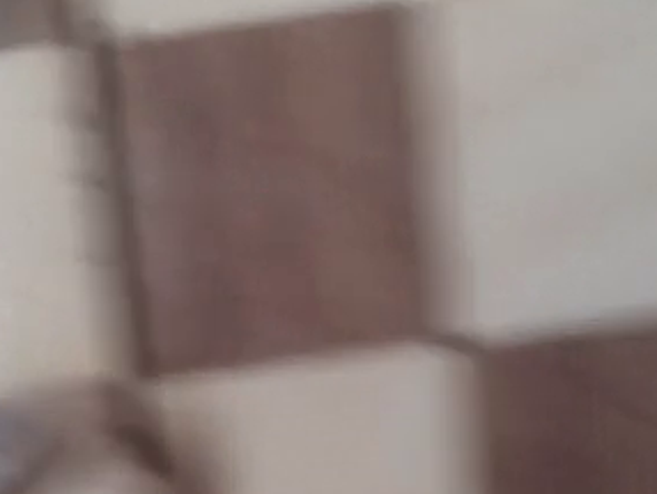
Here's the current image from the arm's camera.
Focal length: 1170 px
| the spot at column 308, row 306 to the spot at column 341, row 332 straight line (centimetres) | 0.4 |
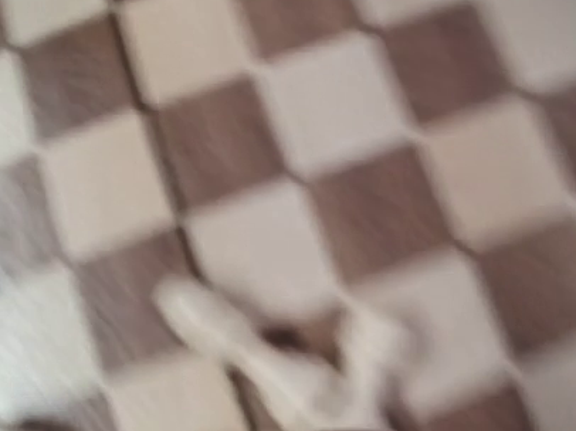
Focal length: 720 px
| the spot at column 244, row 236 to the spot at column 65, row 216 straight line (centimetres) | 4.4 |
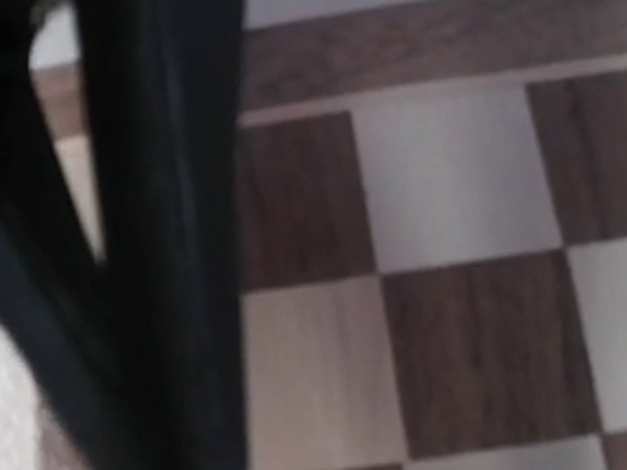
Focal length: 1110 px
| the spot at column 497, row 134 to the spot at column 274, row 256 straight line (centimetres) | 4.3 |
